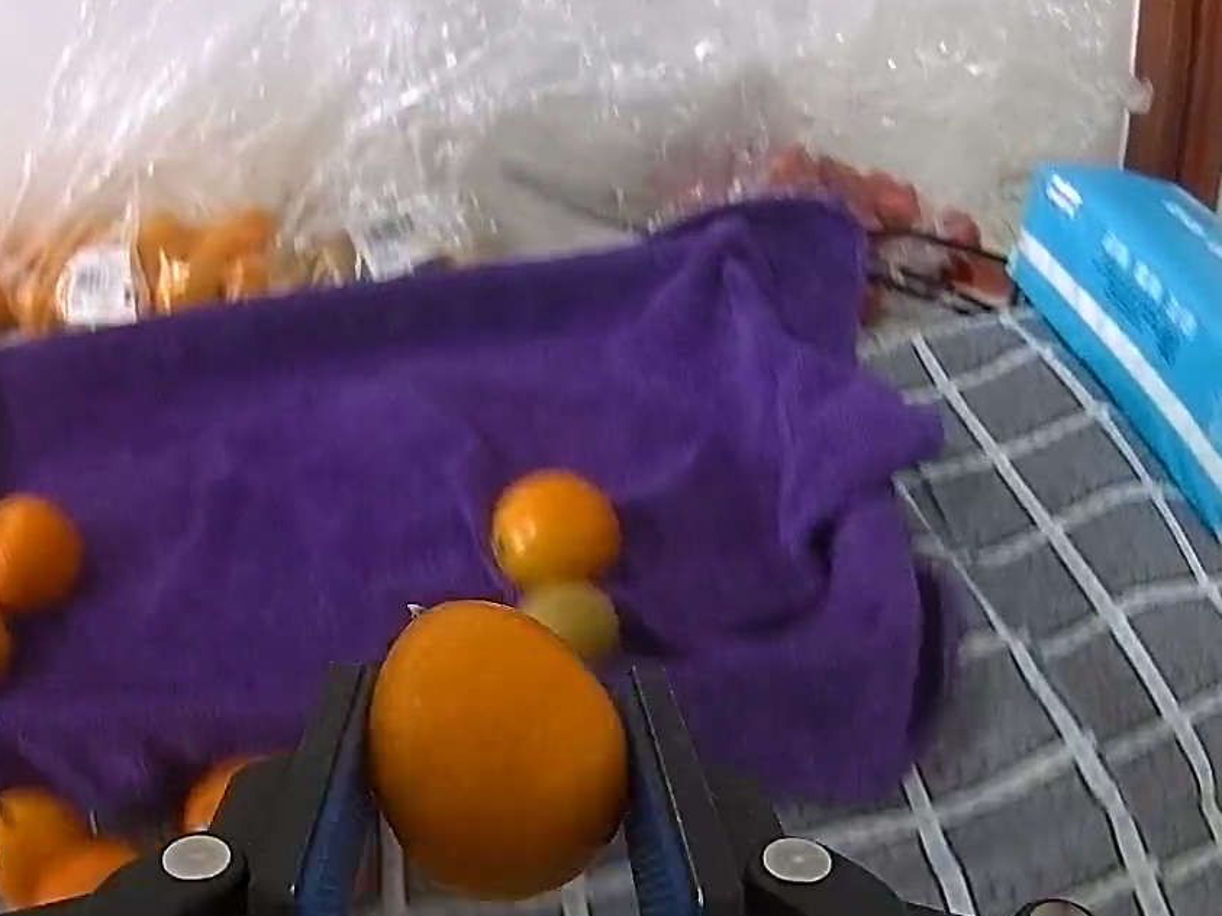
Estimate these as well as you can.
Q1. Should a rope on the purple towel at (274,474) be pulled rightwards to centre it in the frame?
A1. yes

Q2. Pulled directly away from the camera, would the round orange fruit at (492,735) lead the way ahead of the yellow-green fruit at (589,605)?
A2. no

